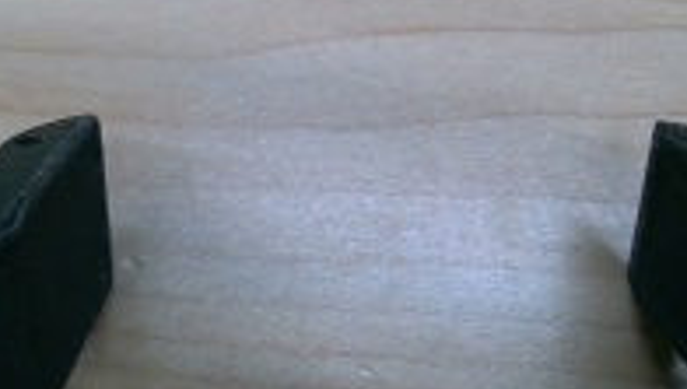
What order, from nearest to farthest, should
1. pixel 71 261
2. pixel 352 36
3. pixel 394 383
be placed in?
pixel 71 261
pixel 394 383
pixel 352 36

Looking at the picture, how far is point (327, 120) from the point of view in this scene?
0.375 ft

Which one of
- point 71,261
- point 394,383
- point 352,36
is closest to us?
point 71,261

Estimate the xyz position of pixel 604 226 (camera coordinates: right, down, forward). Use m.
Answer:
(0.037, 0.004, 0.110)

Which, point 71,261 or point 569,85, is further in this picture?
point 569,85

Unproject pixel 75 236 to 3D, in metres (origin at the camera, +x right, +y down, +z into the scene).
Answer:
(-0.029, 0.004, 0.080)

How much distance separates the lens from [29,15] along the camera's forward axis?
119 millimetres

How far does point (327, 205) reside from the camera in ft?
0.356

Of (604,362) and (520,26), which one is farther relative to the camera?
(520,26)

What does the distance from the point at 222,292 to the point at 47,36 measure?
52mm

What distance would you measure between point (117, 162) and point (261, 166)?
2.1cm

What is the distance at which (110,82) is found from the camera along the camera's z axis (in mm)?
115

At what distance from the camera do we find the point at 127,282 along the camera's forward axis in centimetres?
10.3

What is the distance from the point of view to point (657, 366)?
102 millimetres

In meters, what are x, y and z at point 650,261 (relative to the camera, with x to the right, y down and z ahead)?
(0.037, 0.008, 0.094)

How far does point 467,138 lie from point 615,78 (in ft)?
0.087

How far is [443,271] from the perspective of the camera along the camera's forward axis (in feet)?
0.347

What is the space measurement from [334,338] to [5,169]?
4.7 centimetres

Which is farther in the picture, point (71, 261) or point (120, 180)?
point (120, 180)

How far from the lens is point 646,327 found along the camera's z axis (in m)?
0.104

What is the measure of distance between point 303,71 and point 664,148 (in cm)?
5.4

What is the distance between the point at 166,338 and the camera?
10.0 centimetres
